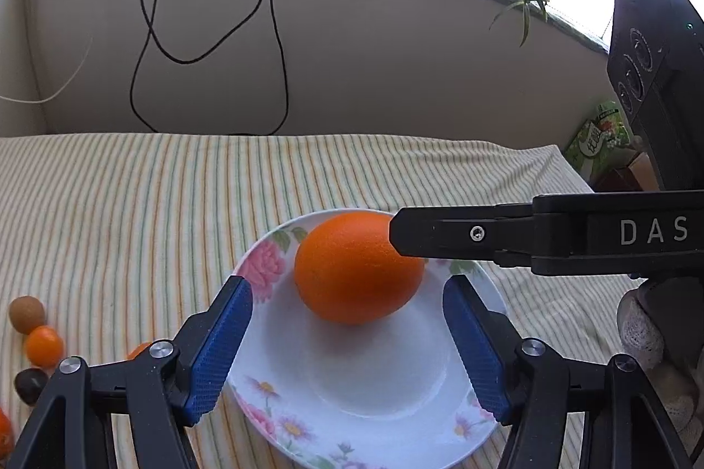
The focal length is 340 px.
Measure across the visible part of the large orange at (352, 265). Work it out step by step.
Real span ≈ 6.4 cm
Endpoints: (318, 224), (392, 313)
Span in the image = sqrt((392 - 318)^2 + (313 - 224)^2) = 116 px
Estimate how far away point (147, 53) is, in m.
0.38
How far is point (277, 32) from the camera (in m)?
0.42
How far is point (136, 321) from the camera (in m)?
0.17
